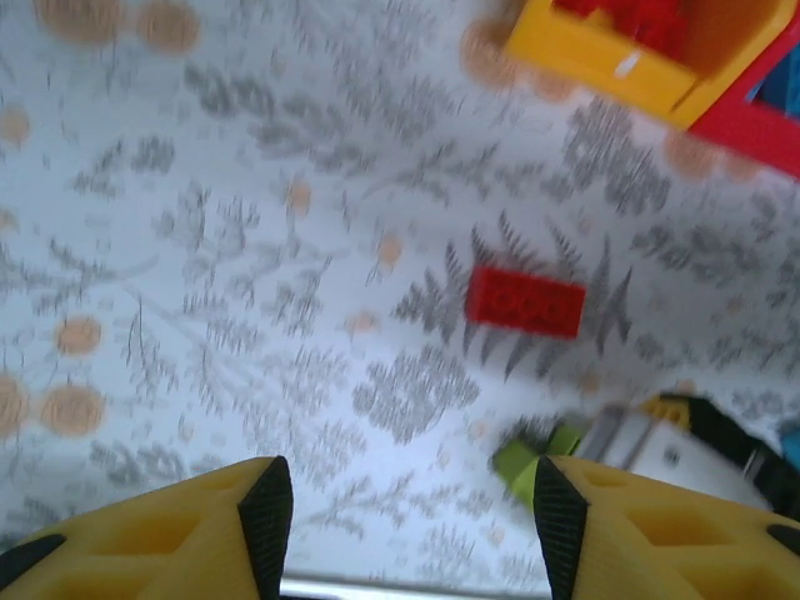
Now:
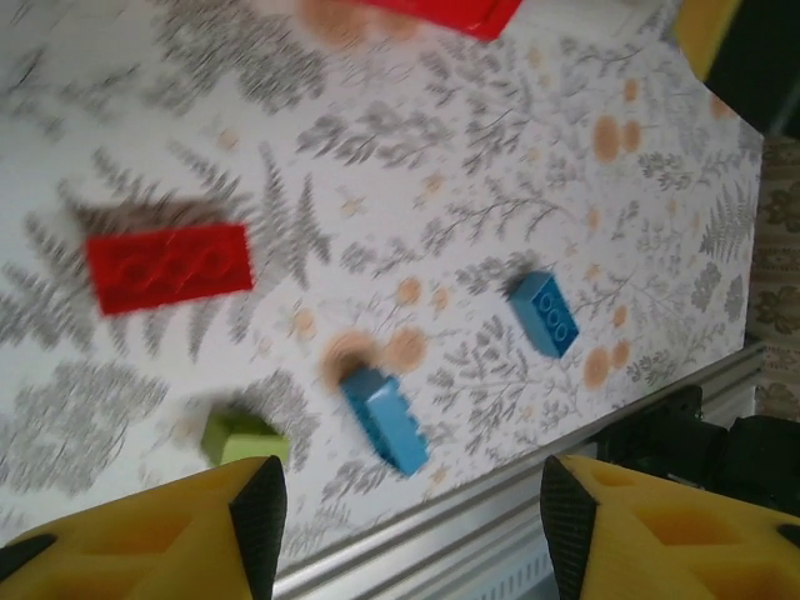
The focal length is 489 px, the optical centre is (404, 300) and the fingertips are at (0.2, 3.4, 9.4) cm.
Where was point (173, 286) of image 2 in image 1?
[521, 317]
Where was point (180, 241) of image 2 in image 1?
[537, 287]
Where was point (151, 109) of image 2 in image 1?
[544, 194]
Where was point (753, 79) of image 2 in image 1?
out of view
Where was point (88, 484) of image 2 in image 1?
[407, 440]
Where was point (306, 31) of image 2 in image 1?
[664, 160]
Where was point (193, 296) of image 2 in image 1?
[530, 329]
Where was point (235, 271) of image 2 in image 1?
[564, 322]
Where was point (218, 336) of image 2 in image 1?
[526, 368]
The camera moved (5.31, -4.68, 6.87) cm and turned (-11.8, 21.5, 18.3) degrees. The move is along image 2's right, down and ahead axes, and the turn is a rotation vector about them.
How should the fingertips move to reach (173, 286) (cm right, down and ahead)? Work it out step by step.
In image 1: (521, 317)
Lens distortion: small
Without the rotation = (521, 317) rotated by (11.8, -21.5, -18.3) degrees = (321, 208)
Parallax in x = 321 - 173 = 148 px
Pixels from centre = 321 - 404 = -83 px
Depth = (focal length * move right - pixels from centre * move ahead) / parallax = (489 * 5.31 - (-83) * 6.87) / 148 = (2596.59 - (-570.21)) / 148 = 3166.8 / 148 = 21.4 cm
Right of the camera = (x - centre x) * depth / focal length = (173 - 404) * 21.4 / 489 = -10.1 cm
Down from the camera = (y - centre y) * depth / focal length = (286 - 300) * 21.4 / 489 = -0.6 cm
From the fingertips = (right, down, depth) - fingertips = (-10.1, -0.6, 21.4) - (0.2, 3.4, 9.4) = (-10.3, -4.0, 12.0) cm
Between the fingers? no
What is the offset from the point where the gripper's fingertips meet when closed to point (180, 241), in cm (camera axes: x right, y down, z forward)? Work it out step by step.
In image 1: (537, 287)
Lens distortion: small
Without the rotation = (537, 287) rotated by (11.8, -21.5, -18.3) degrees = (327, 174)
Parallax in x = 327 - 180 = 147 px
Pixels from centre = 327 - 404 = -77 px
Depth = (focal length * move right - pixels from centre * move ahead) / parallax = (489 * 5.31 - (-77) * 6.87) / 147 = (2596.59 - (-528.99)) / 147 = 3125.58 / 147 = 21.3 cm
Right of the camera = (x - centre x) * depth / focal length = (180 - 404) * 21.3 / 489 = -9.8 cm
Down from the camera = (y - centre y) * depth / focal length = (241 - 300) * 21.3 / 489 = -2.6 cm
From the fingertips = (right, down, depth) - fingertips = (-9.8, -2.6, 21.3) - (0.2, 3.4, 9.4) = (-10.0, -6.0, 11.9) cm
Between the fingers? no
